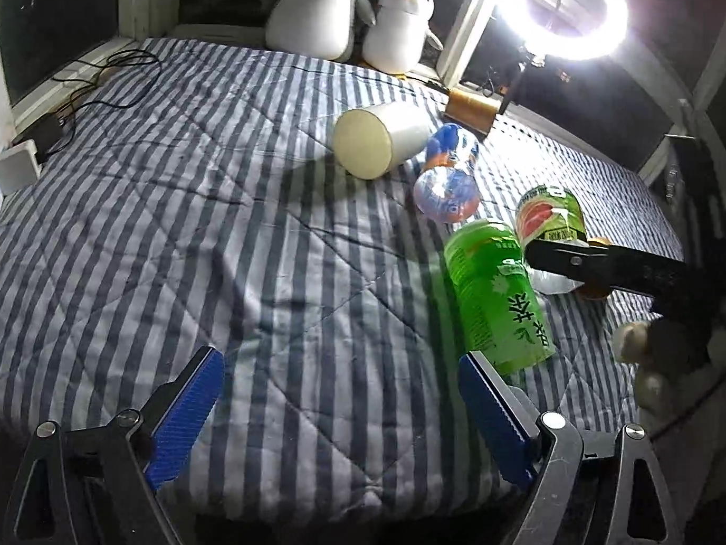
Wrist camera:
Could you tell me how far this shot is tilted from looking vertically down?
38°.
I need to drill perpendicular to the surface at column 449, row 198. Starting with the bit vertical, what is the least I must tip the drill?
86°.
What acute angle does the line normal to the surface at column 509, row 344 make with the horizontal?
36°.
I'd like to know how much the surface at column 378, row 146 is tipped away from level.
89°.
